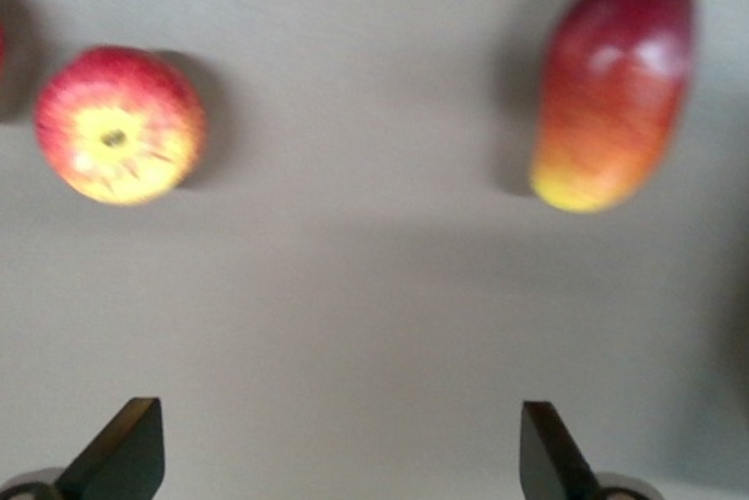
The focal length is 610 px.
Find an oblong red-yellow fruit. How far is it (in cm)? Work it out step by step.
Pixel: (619, 61)
Edges: (544, 60), (682, 108)
Span in the image = √((682 - 544)² + (108 - 60)²) = 146 px
Physical span ≈ 6.5 cm
Distance = focal length × physical span / span in the image = 610 × 6.5 / 146 = 27.2 cm
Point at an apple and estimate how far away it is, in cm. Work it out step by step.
Pixel: (121, 118)
Edges: (64, 68), (179, 183)
Span in the image = √((179 - 64)² + (183 - 68)²) = 163 px
Physical span ≈ 6.9 cm
Distance = focal length × physical span / span in the image = 610 × 6.9 / 163 = 25.8 cm
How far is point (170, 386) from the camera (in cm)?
37.5
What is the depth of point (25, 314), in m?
0.361
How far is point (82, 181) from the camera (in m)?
0.276
